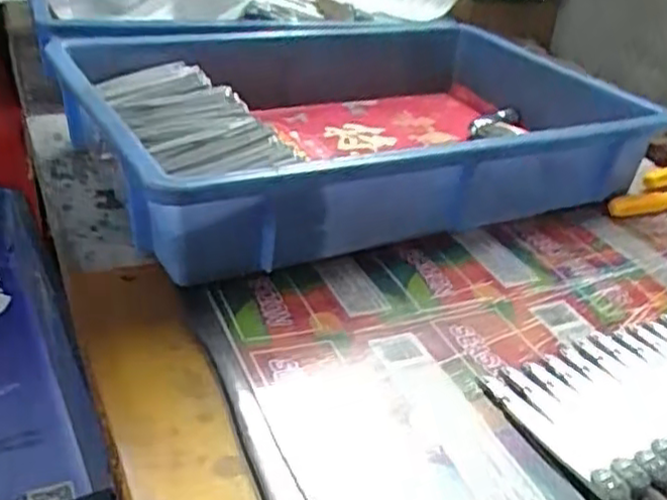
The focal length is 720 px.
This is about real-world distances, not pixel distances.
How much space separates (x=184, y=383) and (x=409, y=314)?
14.1 centimetres

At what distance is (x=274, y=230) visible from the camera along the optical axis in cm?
44.1

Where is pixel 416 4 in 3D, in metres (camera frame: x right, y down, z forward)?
(0.095, -0.282, 0.823)

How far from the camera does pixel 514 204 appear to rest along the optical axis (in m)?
0.526

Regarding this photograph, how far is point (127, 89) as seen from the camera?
1.844 feet

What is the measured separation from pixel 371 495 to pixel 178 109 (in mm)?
306

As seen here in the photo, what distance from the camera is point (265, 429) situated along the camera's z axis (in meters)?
0.346

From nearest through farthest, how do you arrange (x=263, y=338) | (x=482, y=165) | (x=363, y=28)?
(x=263, y=338)
(x=482, y=165)
(x=363, y=28)

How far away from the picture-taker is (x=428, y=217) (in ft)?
1.608

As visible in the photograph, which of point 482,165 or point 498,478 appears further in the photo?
point 482,165

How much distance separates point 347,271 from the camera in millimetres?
467

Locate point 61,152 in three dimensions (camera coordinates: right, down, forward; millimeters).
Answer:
(-220, -79, 588)

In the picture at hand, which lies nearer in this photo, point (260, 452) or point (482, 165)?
point (260, 452)

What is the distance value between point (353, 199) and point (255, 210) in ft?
0.212

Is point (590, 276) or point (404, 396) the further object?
point (590, 276)

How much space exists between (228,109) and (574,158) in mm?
254

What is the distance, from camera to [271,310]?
42.5 cm

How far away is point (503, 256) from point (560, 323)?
0.076 meters

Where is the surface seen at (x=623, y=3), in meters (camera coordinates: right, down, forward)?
(0.303, -0.258, 0.742)

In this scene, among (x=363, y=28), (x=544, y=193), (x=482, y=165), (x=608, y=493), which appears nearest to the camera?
(x=608, y=493)

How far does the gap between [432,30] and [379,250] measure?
1.221 feet

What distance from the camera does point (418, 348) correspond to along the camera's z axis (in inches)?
16.14

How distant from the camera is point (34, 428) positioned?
0.550 m
